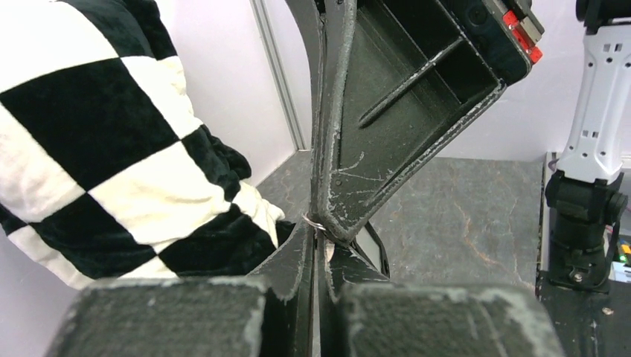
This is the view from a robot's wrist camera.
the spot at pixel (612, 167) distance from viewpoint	41.4 cm
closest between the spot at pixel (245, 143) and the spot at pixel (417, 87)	The spot at pixel (417, 87)
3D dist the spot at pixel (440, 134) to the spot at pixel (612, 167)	45.2 cm
